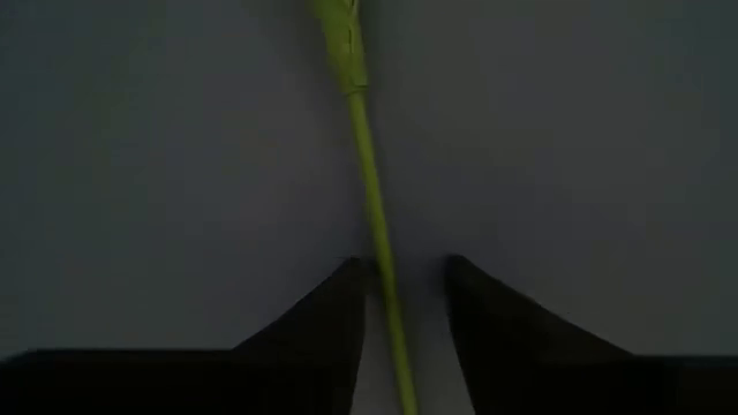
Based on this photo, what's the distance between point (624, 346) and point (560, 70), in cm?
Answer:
They're about 7 centimetres apart.
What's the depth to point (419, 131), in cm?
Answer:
9 centimetres from the camera.
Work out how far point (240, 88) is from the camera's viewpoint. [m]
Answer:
Point (240, 88) sits about 0.09 metres away.
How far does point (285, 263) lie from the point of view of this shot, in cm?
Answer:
10 centimetres from the camera.
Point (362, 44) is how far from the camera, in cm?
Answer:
Roughly 9 centimetres.
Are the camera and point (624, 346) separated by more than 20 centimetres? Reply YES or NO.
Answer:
NO
